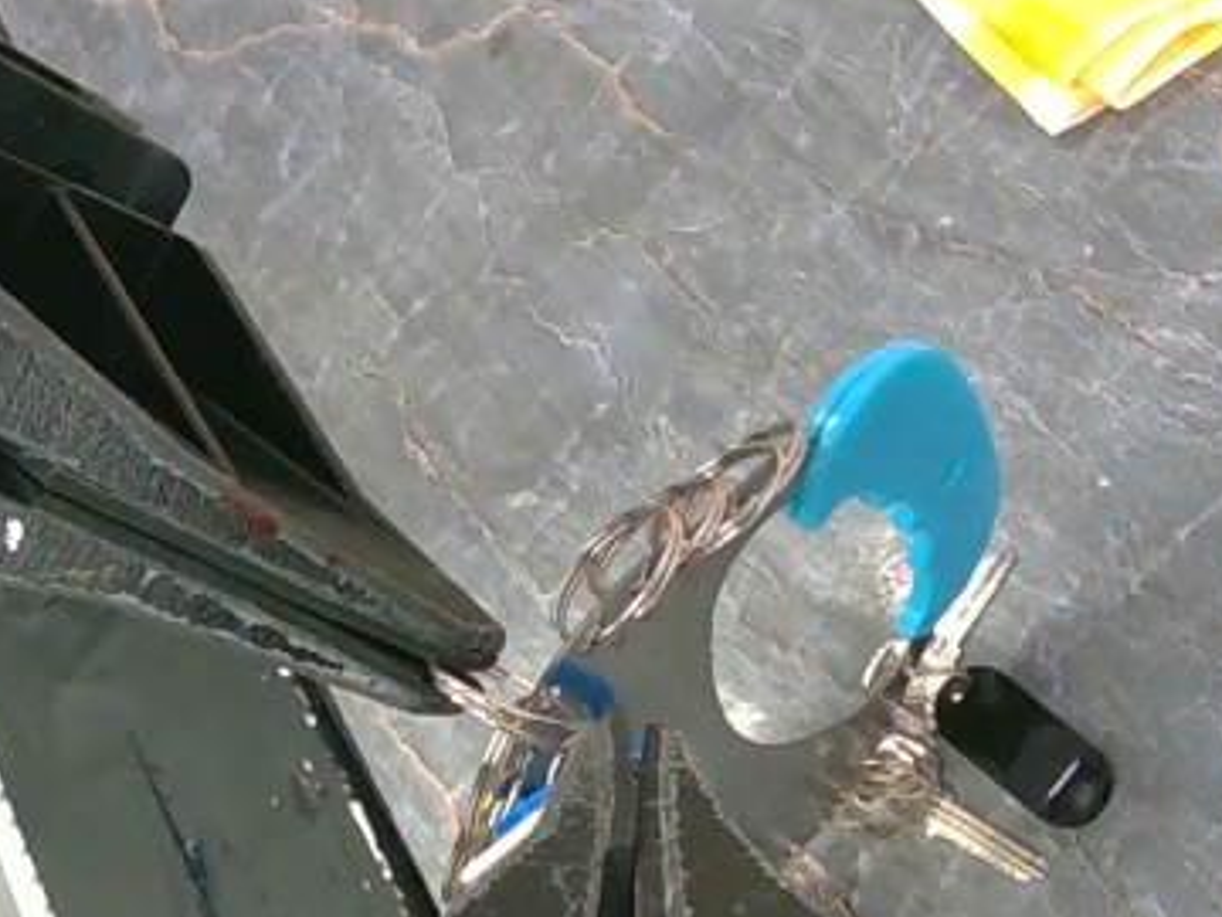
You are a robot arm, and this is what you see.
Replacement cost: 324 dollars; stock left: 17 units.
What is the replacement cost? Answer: 324 dollars
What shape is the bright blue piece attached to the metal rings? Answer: It is curved like a thick crescent or hook.
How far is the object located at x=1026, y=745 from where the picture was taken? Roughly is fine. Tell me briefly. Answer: Roughly 315 mm from the viewpoint.
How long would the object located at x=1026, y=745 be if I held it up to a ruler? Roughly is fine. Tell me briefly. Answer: 46 mm.
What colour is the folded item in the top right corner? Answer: Bright yellow
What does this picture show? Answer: Dark gripper fingers are close to a bunch of keys, metal rings and tags on a grey veined surface, with a yellow item in the corner.
